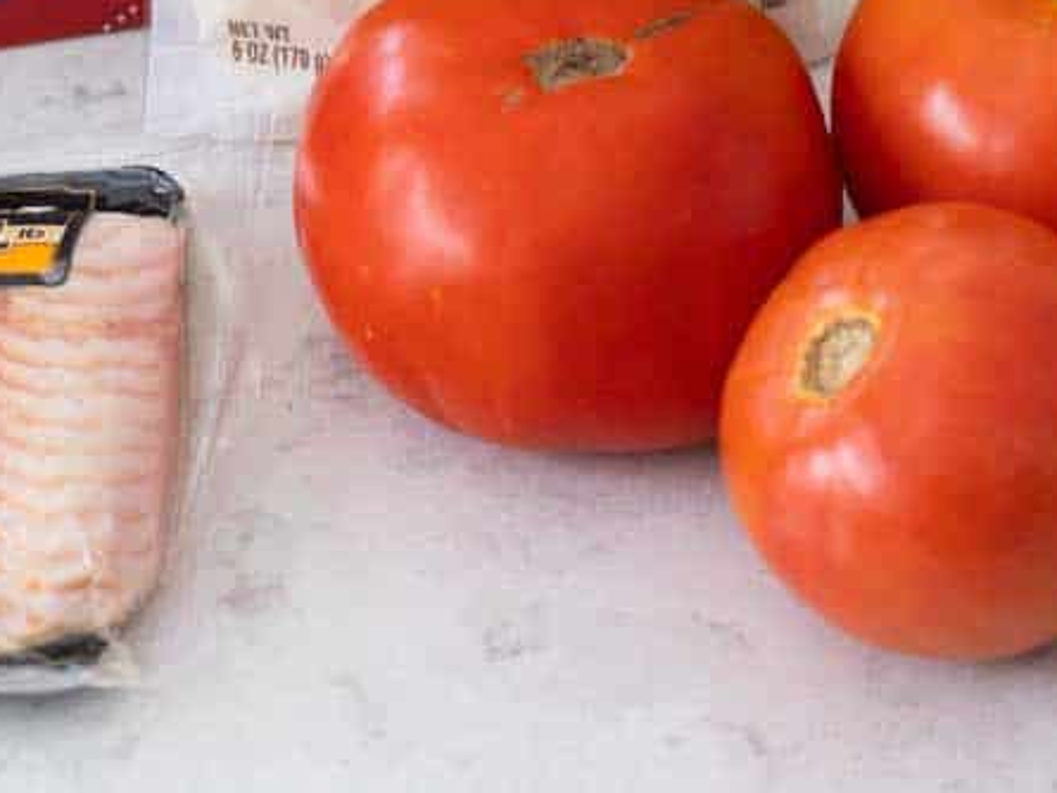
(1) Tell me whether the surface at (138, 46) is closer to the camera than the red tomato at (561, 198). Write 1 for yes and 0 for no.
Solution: 0
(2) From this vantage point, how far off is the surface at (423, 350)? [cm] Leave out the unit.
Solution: 98.4
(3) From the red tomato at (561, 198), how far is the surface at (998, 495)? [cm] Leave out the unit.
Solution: 10.7
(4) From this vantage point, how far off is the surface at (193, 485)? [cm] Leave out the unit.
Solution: 100.8
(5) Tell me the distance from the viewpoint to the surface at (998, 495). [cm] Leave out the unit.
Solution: 91.7
